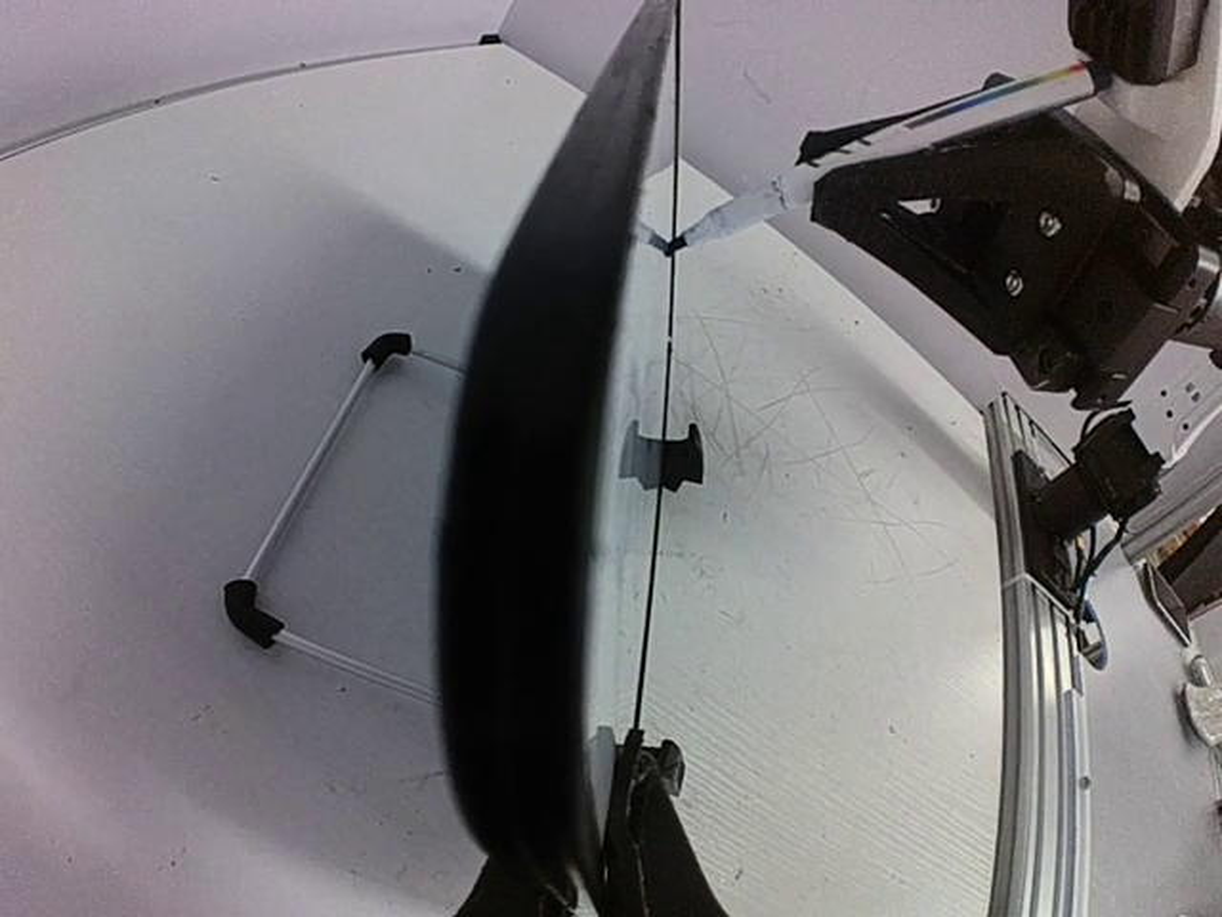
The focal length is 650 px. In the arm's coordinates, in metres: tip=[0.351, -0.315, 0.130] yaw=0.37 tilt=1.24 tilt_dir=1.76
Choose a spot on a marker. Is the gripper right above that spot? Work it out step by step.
Marker: at (1041, 94)
Going straight down, the gripper lands at: (421, 849)
Offset right in the picture: about 0.073 m
Offset up in the picture: about 0.126 m
Picture right, in the arm's axes = (cos(yaw), sin(yaw)) = (cos(0.37), sin(0.37)) = (0.932, 0.362)
Picture up, in the arm's axes = (-sin(yaw), cos(yaw)) = (-0.362, 0.932)
Move = offset right * picture right + offset up * picture up = 0.073 * (0.932, 0.362) + 0.126 * (-0.362, 0.932) = (0.022, 0.144) m
New position = tip + move = (0.351, -0.315) + (0.022, 0.144) = (0.373, -0.171) m
Distance to move = sqrt(0.022^2 + 0.144^2) = 0.146 m
Lined up (within 0.02 m)? 0.146 >= 0.02, so no
